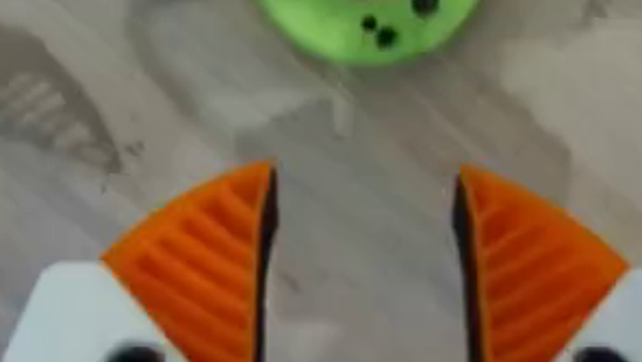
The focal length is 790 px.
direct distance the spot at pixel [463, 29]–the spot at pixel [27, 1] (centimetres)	17.1
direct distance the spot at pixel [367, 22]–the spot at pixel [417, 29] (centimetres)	1.9
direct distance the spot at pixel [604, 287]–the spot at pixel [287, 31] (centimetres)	18.6
